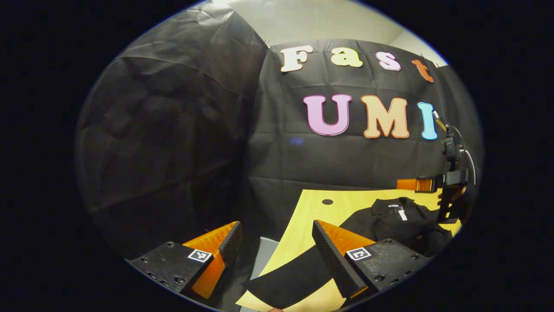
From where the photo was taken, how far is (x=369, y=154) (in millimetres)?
684

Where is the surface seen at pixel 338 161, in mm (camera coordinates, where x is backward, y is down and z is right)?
(-770, 25, 373)

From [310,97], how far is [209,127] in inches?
26.09

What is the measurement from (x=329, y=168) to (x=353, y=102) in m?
0.49

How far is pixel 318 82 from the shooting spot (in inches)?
29.72

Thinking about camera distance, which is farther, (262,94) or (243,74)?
(262,94)

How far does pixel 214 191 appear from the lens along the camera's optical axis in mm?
523

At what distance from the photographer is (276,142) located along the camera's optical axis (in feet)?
3.01

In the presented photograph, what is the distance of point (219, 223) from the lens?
54.4cm

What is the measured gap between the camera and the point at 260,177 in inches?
38.30

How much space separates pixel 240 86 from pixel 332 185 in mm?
852

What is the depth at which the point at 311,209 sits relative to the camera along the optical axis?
496 mm

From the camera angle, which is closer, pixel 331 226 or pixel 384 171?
pixel 331 226

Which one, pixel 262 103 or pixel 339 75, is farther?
pixel 262 103

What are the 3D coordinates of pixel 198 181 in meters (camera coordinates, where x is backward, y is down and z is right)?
(-0.407, 0.092, -0.269)

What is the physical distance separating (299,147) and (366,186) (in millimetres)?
526

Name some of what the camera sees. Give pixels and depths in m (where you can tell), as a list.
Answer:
- yellow wooden table (316, 212): 0.474 m
- black garment (402, 227)

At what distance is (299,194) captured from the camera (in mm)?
888
